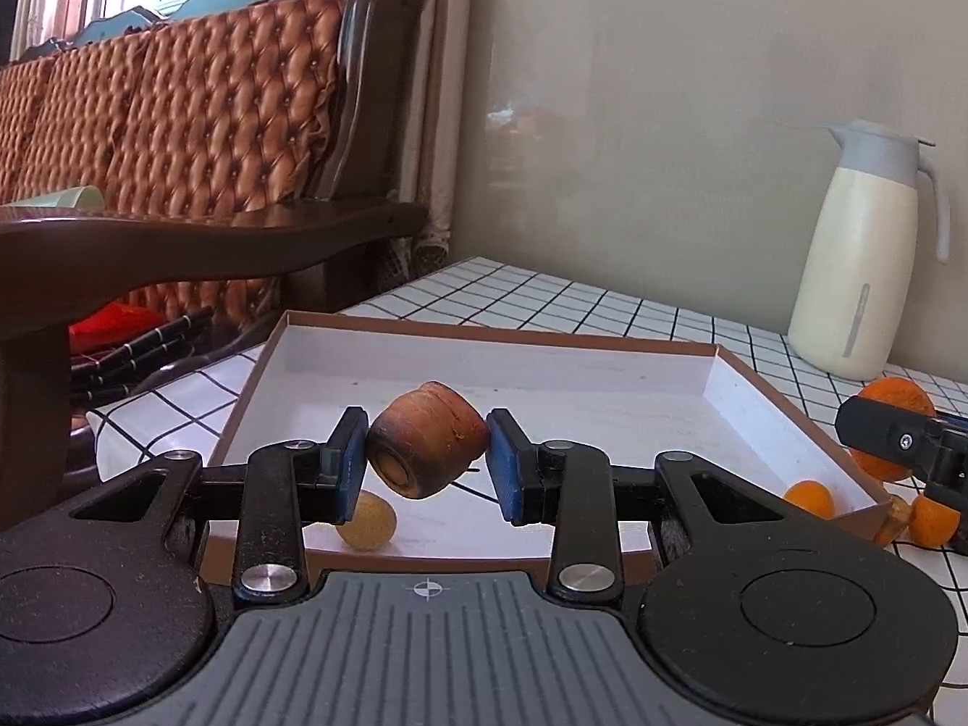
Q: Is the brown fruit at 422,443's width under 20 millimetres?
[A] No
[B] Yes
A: A
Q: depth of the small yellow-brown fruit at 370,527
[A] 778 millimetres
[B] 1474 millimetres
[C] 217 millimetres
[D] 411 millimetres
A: C
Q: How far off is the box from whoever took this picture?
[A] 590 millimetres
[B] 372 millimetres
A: B
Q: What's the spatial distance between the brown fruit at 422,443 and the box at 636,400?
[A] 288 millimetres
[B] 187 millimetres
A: A
